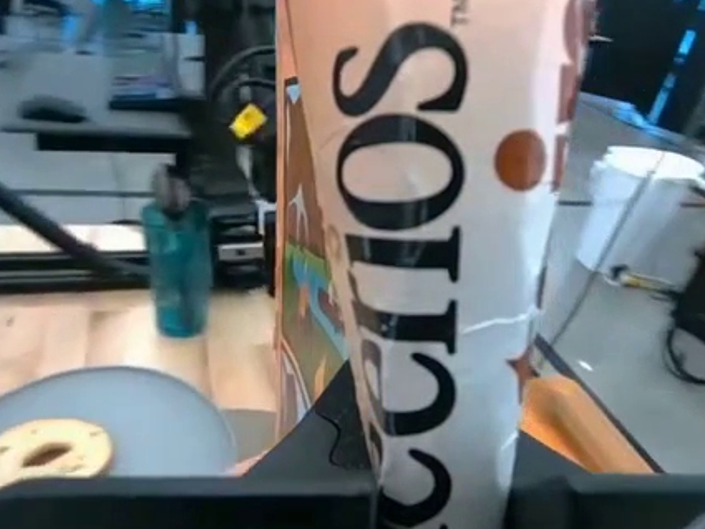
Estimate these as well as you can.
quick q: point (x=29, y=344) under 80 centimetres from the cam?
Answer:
yep
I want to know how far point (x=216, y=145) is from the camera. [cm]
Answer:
approximately 66.7 centimetres
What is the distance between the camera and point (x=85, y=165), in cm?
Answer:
approximately 279.9 centimetres
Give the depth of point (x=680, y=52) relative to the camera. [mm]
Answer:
approximately 4447 millimetres
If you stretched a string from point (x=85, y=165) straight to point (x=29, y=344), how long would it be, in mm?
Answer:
approximately 2501 millimetres
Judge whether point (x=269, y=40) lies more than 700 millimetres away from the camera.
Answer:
nope
